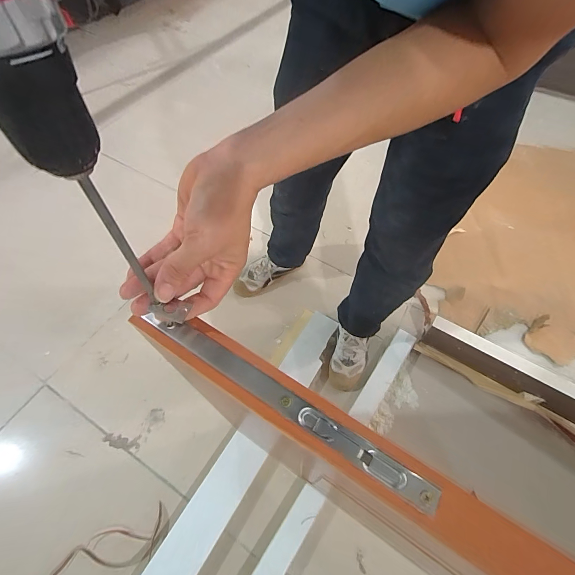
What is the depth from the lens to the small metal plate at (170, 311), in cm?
28.2
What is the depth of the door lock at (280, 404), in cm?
27.7
